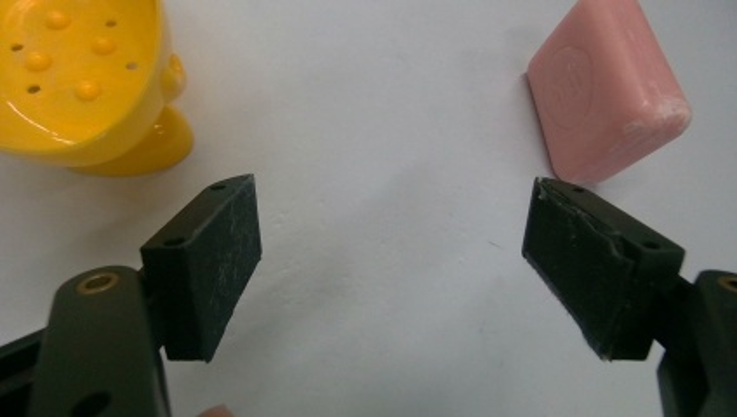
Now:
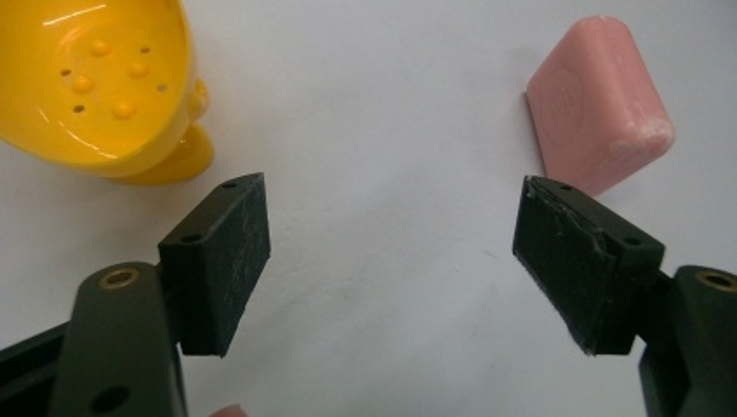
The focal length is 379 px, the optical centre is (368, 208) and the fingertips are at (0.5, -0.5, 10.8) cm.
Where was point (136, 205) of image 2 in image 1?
[106, 199]
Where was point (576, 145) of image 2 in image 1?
[584, 127]
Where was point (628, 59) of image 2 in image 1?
[640, 35]
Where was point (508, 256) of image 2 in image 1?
[516, 251]
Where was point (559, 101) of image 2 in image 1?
[565, 81]
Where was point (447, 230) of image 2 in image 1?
[450, 220]
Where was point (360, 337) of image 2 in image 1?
[359, 337]
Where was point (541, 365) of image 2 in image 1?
[551, 363]
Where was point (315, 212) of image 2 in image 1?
[307, 204]
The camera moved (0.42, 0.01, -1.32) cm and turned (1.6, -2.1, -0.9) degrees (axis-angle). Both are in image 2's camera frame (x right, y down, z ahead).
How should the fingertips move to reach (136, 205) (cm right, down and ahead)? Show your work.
In image 1: (106, 199)
Lens distortion: small
Without the rotation = (106, 199) rotated by (-1.6, 2.1, 0.9) degrees = (126, 206)
Parallax in x = 126 - 136 = -10 px
Pixels from centre = 126 - 368 = -242 px
Depth = (focal length · move right - pixels from centre · move ahead) / parallax = (379 · 0.42 - (-242) · (-1.32)) / (-10) = (159.18 - 319.44) / (-10) = -160.26 / (-10) = 16.0 cm
Right of the camera = (x - centre x) · depth / focal length = (136 - 368) · 16.0 / 379 = -9.8 cm
Down from the camera = (y - centre y) · depth / focal length = (205 - 208) · 16.0 / 379 = -0.1 cm
Offset = (right, down, depth) - fingertips = (-9.8, -0.1, 16.0) - (0.5, -0.5, 10.8) = (-10.3, 0.4, 5.2) cm
Between the fingers? no
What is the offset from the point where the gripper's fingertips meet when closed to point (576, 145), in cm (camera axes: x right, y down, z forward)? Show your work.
In image 1: (584, 127)
Lens distortion: small
Without the rotation = (584, 127) rotated by (-1.6, 2.1, 0.9) degrees = (603, 140)
Parallax in x = 603 - 576 = 27 px
Pixels from centre = 603 - 368 = 235 px
Depth = (focal length · move right - pixels from centre · move ahead) / parallax = (379 · 0.42 - 235 · (-1.32)) / 27 = (159.18 - (-310.2)) / 27 = 469.38 / 27 = 17.4 cm
Right of the camera = (x - centre x) · depth / focal length = (576 - 368) · 17.4 / 379 = 9.5 cm
Down from the camera = (y - centre y) · depth / focal length = (145 - 208) · 17.4 / 379 = -2.9 cm
Offset = (right, down, depth) - fingertips = (9.5, -2.9, 17.4) - (0.5, -0.5, 10.8) = (9.0, -2.4, 6.6) cm
Between the fingers? no
